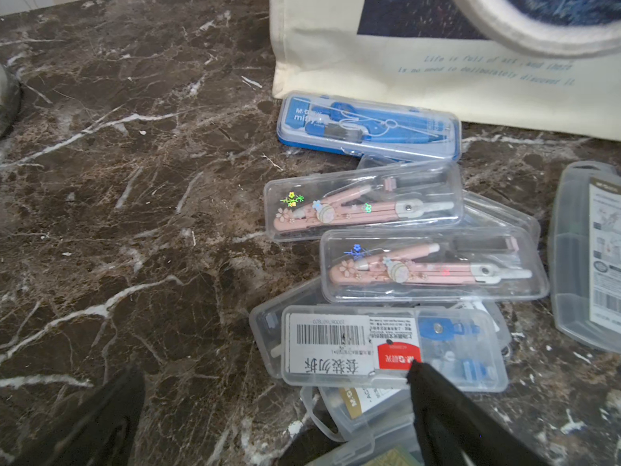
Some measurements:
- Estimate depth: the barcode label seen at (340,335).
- 153 millimeters
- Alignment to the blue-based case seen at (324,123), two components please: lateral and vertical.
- Right 44 millimeters; up 60 millimeters
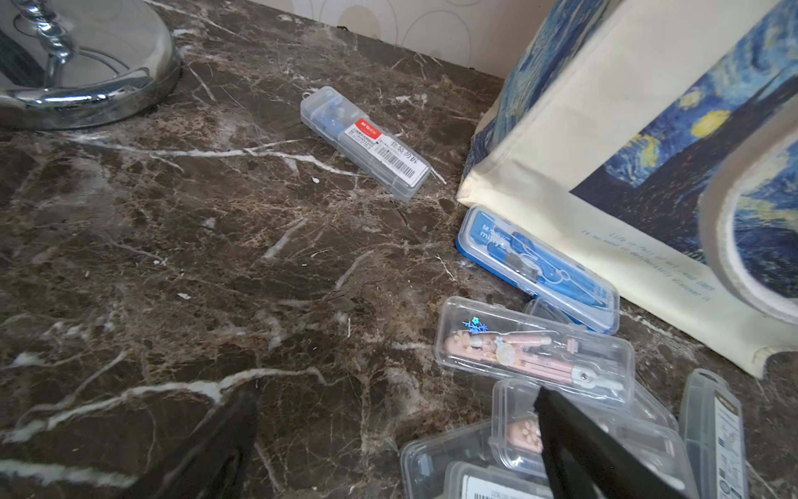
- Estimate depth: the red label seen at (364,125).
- 254 millimeters
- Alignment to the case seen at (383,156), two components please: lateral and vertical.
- Left 11 millimeters; up 45 millimeters
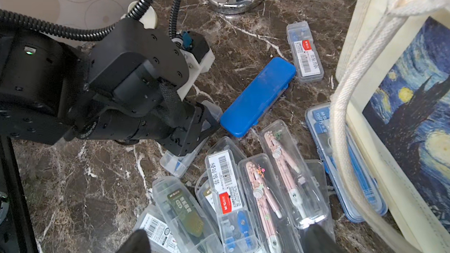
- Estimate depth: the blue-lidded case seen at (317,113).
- 375 millimeters
